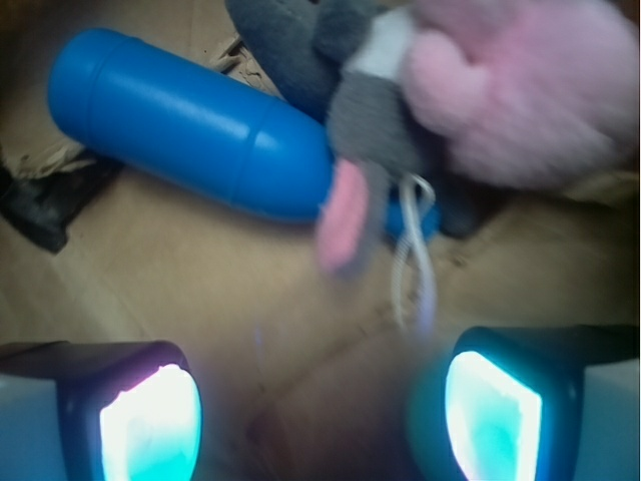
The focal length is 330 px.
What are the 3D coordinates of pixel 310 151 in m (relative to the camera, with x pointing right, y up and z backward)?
(0.002, 0.026, -0.094)

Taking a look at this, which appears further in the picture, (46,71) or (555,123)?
(46,71)

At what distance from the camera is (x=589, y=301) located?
108 millimetres

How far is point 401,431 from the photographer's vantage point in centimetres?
11.6

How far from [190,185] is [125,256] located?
5.2cm

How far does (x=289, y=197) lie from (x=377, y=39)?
1.81 inches

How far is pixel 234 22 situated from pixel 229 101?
0.021 metres

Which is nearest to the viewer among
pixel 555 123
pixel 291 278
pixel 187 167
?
pixel 555 123

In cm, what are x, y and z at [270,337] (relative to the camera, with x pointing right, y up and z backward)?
(-1.3, -3.5, -12.6)

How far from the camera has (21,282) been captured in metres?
0.125

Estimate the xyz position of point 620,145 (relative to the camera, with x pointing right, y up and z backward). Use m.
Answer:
(0.070, 0.022, -0.066)

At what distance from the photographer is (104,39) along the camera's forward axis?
8.8 cm

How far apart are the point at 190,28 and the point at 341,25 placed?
3.75 inches

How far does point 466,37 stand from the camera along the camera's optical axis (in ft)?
0.220

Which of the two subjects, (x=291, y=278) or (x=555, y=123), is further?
(x=291, y=278)

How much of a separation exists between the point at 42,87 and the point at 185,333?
12.8 cm

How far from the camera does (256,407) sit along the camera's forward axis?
0.122 m

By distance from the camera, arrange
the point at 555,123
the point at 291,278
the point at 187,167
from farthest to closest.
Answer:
the point at 291,278, the point at 187,167, the point at 555,123

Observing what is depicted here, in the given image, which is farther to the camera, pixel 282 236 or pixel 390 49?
pixel 282 236

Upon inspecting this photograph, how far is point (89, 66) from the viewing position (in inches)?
3.35

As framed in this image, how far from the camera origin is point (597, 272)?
10.8 cm

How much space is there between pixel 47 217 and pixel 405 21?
0.480 ft

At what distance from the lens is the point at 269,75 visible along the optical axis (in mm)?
95
